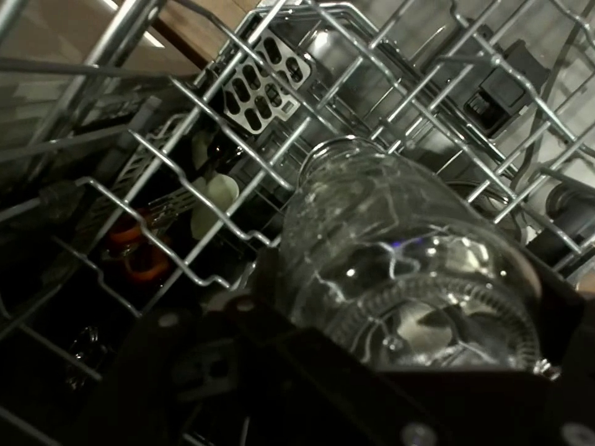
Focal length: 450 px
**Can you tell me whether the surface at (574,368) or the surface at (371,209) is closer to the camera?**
The surface at (574,368)

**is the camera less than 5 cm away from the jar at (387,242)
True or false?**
False

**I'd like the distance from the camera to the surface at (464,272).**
12.2 cm

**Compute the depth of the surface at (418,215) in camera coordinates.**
13.5 cm

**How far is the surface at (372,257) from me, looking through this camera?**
12.6 cm

